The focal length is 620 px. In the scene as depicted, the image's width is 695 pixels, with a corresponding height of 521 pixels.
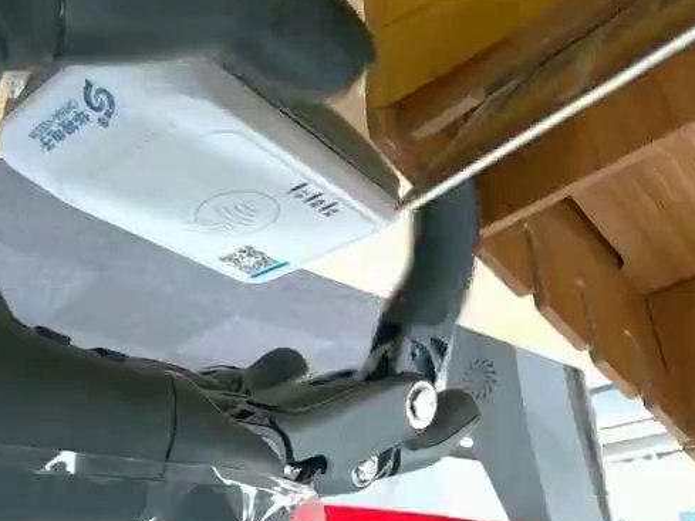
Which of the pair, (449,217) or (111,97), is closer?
(449,217)

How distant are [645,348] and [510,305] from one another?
20.0 centimetres

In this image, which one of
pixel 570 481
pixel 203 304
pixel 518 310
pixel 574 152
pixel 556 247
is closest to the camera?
pixel 574 152

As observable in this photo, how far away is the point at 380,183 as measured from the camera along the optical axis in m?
0.235

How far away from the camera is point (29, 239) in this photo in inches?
66.83

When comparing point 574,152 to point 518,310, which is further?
point 518,310

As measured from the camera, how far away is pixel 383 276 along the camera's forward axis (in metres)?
0.340

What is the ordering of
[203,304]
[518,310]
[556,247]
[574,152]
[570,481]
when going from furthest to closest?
[203,304] → [570,481] → [518,310] → [556,247] → [574,152]

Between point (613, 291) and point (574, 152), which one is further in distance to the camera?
point (613, 291)

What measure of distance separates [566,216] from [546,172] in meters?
0.058

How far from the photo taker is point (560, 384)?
4.415 feet

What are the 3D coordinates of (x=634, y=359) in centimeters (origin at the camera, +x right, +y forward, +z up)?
(8.3, 17.6, -2.9)

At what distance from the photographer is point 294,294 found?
80.24 inches

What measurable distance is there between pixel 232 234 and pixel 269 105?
6.6cm

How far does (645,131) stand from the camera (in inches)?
4.43

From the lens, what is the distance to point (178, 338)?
2.337 metres

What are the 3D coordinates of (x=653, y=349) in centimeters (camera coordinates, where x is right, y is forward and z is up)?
(9.5, 18.8, -2.8)

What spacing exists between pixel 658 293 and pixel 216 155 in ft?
0.498

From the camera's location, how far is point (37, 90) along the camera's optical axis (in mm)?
184

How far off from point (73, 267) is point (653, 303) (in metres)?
1.874

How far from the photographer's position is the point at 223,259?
0.259 meters

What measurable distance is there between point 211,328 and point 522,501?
54.89 inches

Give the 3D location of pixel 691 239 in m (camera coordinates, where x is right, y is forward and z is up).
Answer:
(0.104, 0.181, 0.006)
